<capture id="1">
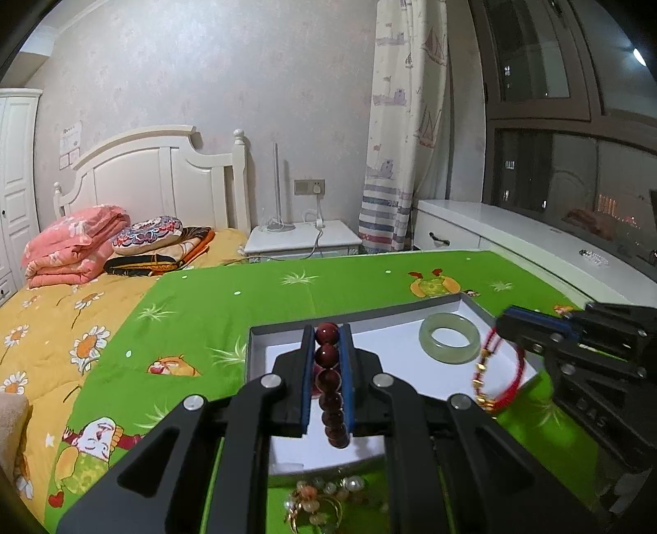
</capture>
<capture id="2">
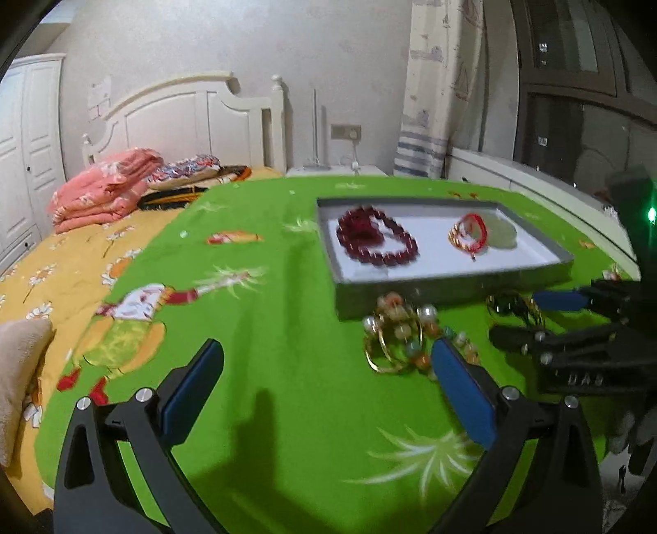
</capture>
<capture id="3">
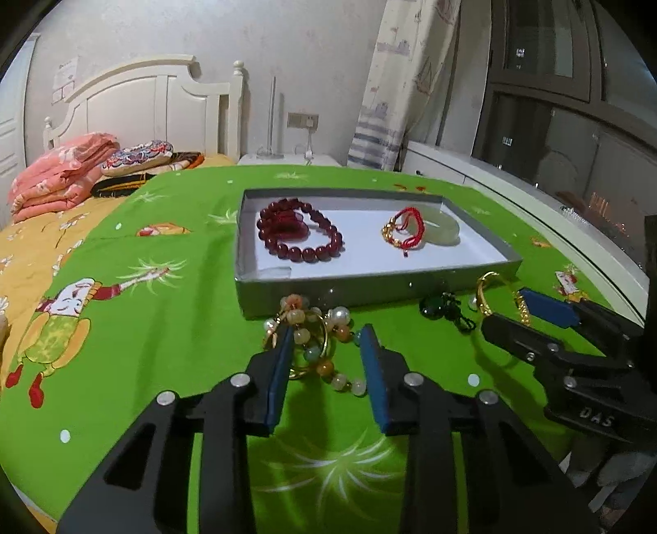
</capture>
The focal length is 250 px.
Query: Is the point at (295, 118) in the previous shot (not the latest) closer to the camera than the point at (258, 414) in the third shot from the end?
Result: nope
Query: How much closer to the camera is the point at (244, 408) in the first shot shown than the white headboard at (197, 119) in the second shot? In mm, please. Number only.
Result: 1059
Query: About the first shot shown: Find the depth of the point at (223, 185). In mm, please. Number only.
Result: 1229
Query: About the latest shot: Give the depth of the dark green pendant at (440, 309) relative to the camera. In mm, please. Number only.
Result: 185
